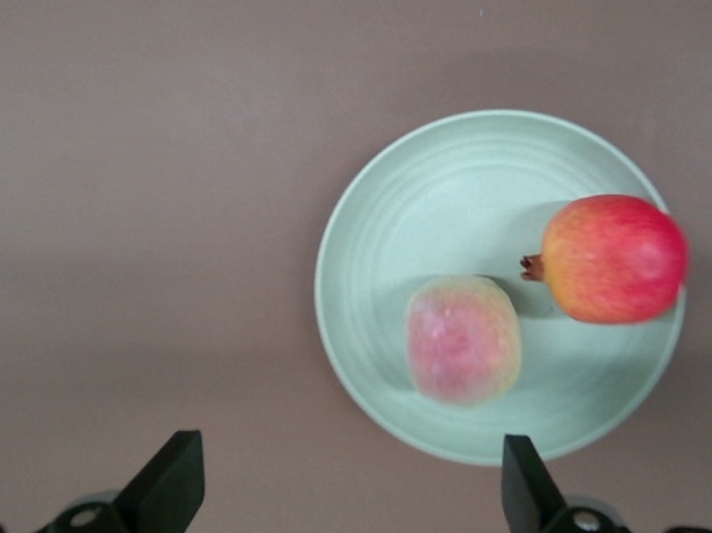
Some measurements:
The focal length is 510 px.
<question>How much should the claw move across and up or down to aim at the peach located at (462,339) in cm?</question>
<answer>5.2 cm right and 0.1 cm up.</answer>
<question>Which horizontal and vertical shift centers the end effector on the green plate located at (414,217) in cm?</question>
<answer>2.8 cm right and 6.7 cm up, then it's aligned.</answer>
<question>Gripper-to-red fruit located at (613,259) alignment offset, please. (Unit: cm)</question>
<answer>Shift it 13.0 cm right and 4.7 cm up.</answer>
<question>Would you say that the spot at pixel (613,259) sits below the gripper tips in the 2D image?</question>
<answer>No.</answer>
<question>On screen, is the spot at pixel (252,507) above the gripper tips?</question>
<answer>No.</answer>
